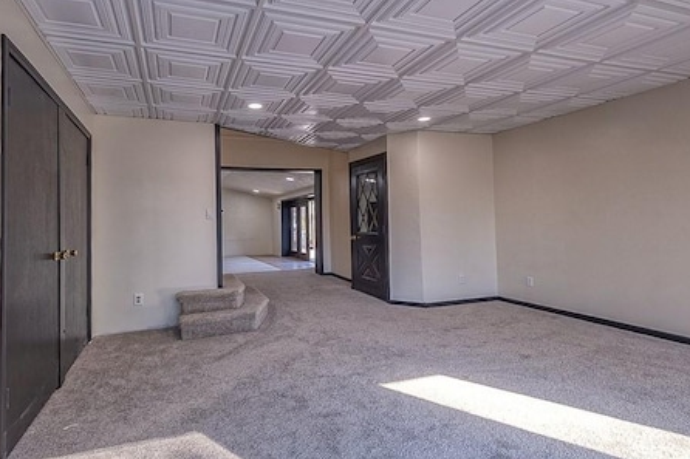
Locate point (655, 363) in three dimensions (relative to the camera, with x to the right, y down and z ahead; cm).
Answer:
(240, 104, 331)

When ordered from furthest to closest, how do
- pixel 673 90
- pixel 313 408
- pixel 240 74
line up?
pixel 673 90 → pixel 240 74 → pixel 313 408

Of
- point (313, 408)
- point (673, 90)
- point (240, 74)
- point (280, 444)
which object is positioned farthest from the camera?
point (673, 90)

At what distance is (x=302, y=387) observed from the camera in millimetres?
2783

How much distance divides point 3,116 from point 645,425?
3.67 metres

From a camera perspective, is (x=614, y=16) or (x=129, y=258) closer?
(x=614, y=16)

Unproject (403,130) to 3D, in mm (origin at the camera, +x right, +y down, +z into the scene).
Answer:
(754, -1337, 5400)

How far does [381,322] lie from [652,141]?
3.21 metres

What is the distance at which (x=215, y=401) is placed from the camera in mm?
2555

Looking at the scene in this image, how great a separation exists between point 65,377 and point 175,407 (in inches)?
43.7

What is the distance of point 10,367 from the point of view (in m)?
1.89

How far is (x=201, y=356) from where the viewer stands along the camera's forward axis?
3.42 meters

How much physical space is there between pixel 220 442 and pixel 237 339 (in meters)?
1.88

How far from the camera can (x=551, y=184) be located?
4999 mm

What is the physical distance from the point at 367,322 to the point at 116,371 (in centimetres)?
257

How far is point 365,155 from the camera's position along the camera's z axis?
20.8 ft

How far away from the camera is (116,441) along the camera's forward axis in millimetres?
2058

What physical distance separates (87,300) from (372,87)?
3393 millimetres

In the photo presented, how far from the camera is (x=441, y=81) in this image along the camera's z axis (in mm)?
3506

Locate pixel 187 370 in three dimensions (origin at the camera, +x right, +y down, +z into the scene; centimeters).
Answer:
(-124, 110, 308)

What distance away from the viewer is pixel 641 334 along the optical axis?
13.5 ft

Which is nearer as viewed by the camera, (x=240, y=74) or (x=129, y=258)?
(x=240, y=74)
